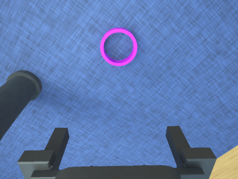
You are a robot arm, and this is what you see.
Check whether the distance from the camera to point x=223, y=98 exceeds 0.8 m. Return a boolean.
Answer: false
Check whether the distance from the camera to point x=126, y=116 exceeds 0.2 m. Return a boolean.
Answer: true
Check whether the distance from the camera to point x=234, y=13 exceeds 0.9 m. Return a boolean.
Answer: false
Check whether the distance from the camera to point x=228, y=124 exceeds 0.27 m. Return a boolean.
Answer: true
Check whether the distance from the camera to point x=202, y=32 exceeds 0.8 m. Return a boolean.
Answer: false
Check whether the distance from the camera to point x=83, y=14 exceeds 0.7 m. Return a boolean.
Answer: false
